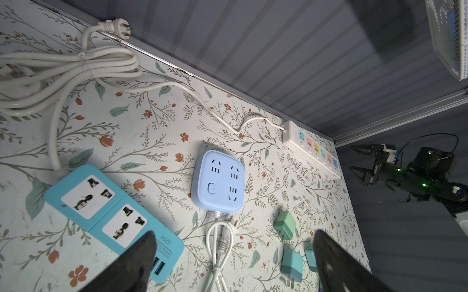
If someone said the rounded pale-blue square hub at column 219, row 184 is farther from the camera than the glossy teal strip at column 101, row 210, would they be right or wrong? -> right
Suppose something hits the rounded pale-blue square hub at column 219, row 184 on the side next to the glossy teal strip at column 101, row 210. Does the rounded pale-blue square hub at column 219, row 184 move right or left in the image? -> right
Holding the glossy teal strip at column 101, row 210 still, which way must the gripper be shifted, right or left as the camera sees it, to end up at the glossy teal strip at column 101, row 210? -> left
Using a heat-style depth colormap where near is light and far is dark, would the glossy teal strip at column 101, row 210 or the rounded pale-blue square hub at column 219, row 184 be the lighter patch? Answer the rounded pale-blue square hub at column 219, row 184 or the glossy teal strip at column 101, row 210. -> the glossy teal strip
